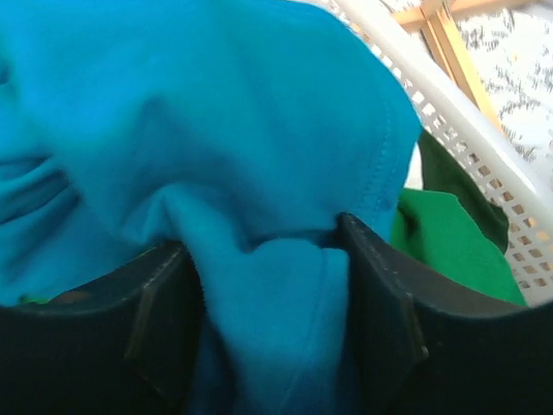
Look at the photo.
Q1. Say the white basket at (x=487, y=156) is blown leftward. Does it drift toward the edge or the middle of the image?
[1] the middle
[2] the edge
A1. 1

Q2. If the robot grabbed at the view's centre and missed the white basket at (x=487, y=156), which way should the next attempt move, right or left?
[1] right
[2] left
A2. 1

